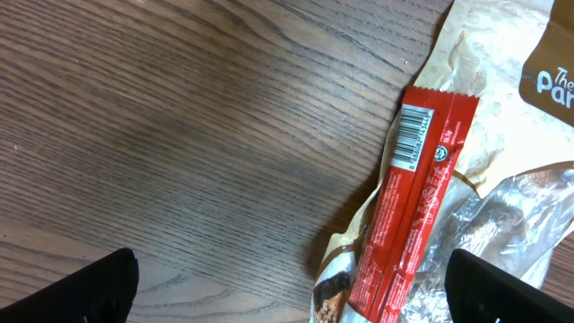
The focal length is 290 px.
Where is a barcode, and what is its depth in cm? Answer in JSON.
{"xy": [415, 116], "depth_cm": 14.8}
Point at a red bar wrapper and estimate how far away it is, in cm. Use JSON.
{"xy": [437, 112], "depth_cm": 14.4}
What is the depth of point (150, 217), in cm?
16.8
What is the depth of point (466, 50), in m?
0.141
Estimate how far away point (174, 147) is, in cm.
15.8
